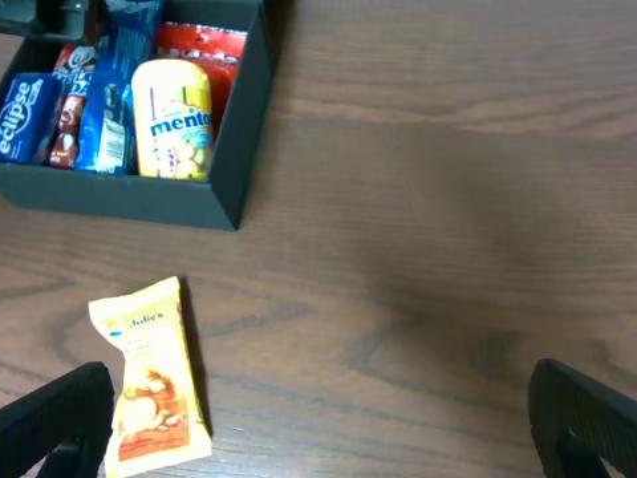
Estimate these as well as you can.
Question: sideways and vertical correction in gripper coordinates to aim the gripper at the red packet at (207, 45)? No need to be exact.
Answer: left 98 mm, then up 68 mm

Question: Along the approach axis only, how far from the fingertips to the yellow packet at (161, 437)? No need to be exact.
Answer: 127 mm

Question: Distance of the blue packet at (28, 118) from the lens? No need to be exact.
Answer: 328 mm

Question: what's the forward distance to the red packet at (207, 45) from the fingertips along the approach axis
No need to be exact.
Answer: 346 mm

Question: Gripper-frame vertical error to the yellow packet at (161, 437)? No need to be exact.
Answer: down 164 mm

